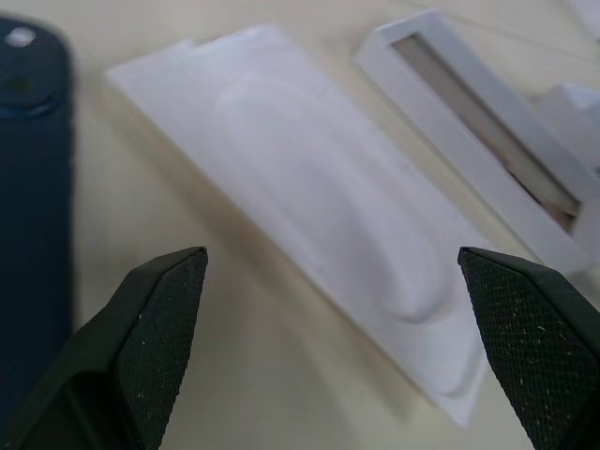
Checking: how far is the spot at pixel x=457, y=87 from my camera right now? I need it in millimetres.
~254 mm.
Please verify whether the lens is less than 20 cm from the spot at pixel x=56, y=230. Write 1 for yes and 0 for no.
1
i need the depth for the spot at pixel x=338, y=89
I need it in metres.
~0.194 m.
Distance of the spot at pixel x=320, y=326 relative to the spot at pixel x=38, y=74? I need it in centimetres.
~12.0 cm.
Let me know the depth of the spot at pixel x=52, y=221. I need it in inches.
~3.9 in.
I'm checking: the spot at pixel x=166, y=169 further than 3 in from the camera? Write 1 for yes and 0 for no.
1
